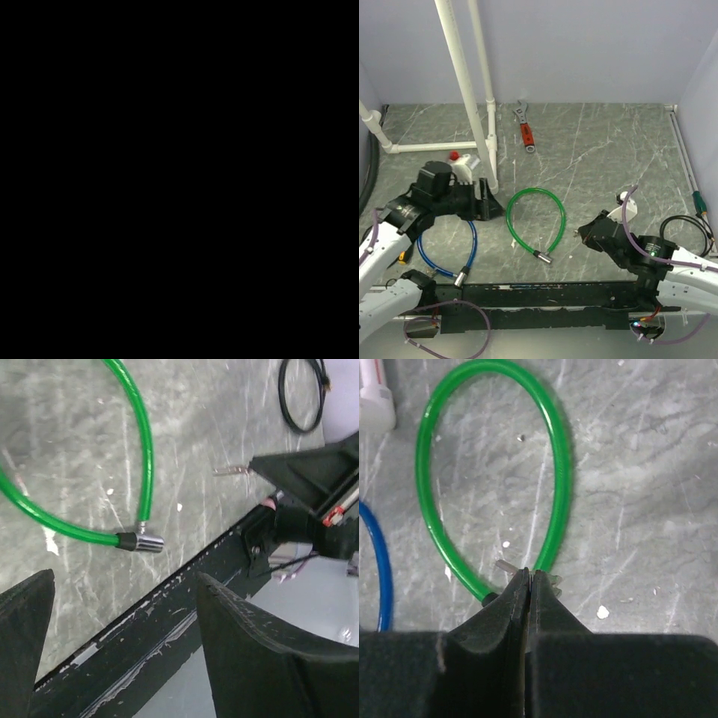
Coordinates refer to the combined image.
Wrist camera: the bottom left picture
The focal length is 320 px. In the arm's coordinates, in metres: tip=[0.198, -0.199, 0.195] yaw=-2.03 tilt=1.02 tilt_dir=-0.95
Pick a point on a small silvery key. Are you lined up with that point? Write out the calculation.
Small silvery key: at (230, 472)
Spot straight below the gripper: (7, 552)
Gap right in the picture: about 0.315 m
Gap up in the picture: about 0.107 m
Picture right, in the arm's axes = (cos(yaw), sin(yaw)) = (cos(-2.03), sin(-2.03)) = (-0.443, -0.896)
Picture up, in the arm's axes = (-sin(yaw), cos(yaw)) = (0.896, -0.443)
Move = gap right * picture right + gap up * picture up = 0.315 * (-0.443, -0.896) + 0.107 * (0.896, -0.443) = (-0.044, -0.330) m
New position = tip + move = (0.198, -0.199) + (-0.044, -0.330) = (0.154, -0.529) m
Length of the move = sqrt((-0.044)^2 + (-0.330)^2) = 0.333 m
Lined up (within 0.02 m)? 0.333 >= 0.02, so no
